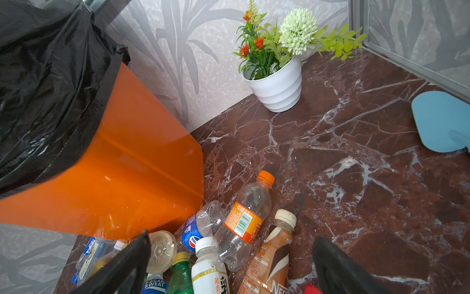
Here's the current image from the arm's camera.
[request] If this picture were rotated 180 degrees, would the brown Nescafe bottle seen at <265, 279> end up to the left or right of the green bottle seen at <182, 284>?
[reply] Left.
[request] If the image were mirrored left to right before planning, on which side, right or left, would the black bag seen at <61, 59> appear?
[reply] Right.
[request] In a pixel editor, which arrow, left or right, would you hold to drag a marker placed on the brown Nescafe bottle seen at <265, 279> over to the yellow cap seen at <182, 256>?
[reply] Left.
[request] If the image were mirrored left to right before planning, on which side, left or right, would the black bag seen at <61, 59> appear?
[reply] Right.
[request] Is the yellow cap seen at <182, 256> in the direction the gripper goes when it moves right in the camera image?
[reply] No.
